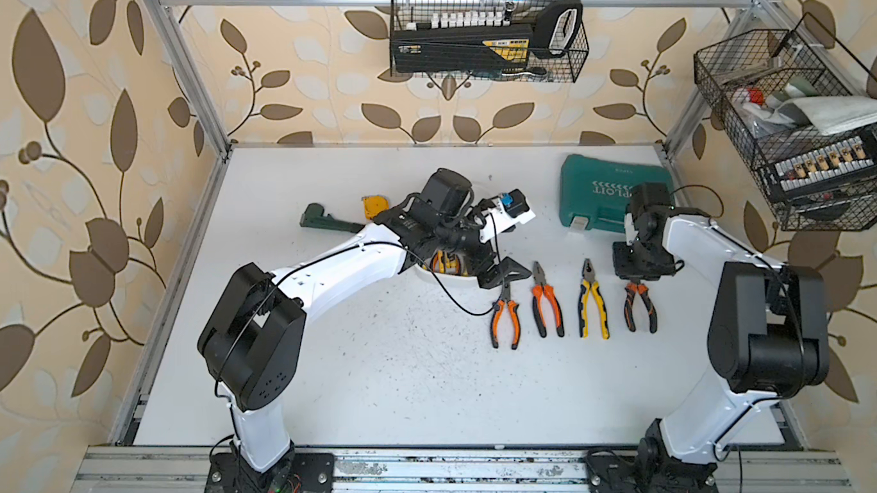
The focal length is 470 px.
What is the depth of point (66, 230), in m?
0.735
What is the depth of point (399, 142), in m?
1.257
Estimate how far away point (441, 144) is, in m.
1.265
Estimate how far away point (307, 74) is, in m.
1.096
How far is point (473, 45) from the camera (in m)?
0.835
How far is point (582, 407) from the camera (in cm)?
83.4
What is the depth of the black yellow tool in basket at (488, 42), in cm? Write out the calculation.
True size ≈ 11.2 cm
Endpoints: (484, 10), (491, 73)
Size in the image = √((491 - 484)² + (73 - 10)²) = 63 px
Distance from the camera = focal length × true size / size in the image = 470 × 11.2 / 63 = 83.6 cm
